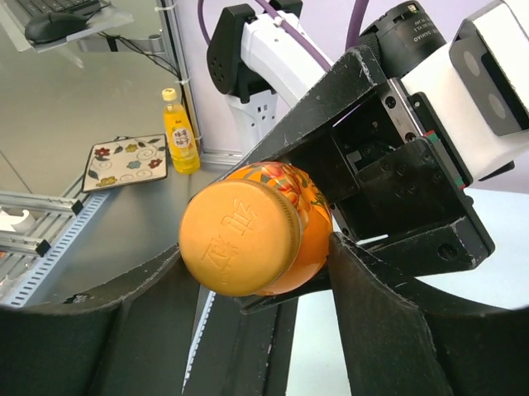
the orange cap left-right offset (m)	left: 0.008
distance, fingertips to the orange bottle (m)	0.044
